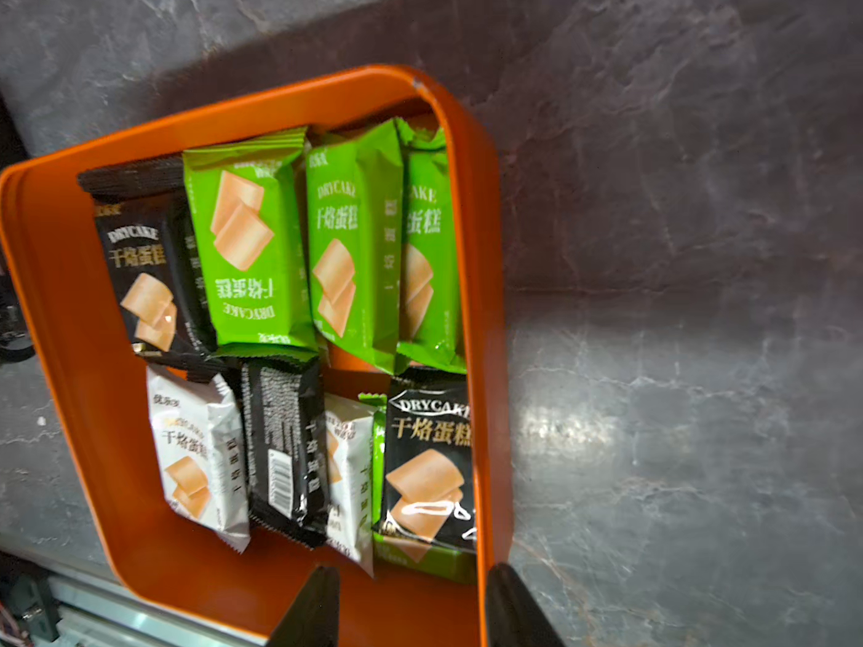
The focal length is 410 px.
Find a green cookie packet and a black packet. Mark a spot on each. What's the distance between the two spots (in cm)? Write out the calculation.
Green cookie packet: pixel (432, 309), depth ~ 14.4 cm
Black packet: pixel (280, 388), depth ~ 17.2 cm
Difference in the image plane ~ 6.7 cm
Depth difference = 17.2 - 14.4 = 2.8 cm
Straight-line distance = sqrt(difference in the image plane**2 + depth difference**2) = sqrt(6.7**2 + 2.8**2) = 7.3 cm
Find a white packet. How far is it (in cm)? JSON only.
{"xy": [194, 414], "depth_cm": 18.8}
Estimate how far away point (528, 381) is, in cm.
16.7
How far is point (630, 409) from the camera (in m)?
0.16
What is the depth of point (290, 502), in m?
0.18
